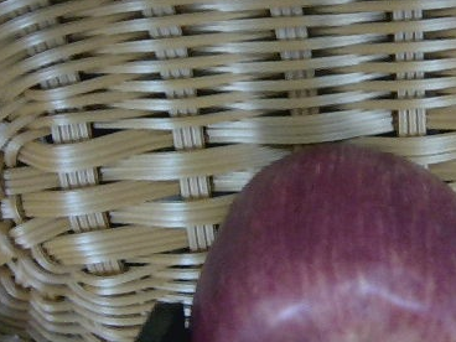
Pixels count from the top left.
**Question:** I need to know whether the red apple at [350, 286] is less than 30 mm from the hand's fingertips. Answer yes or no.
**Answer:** No

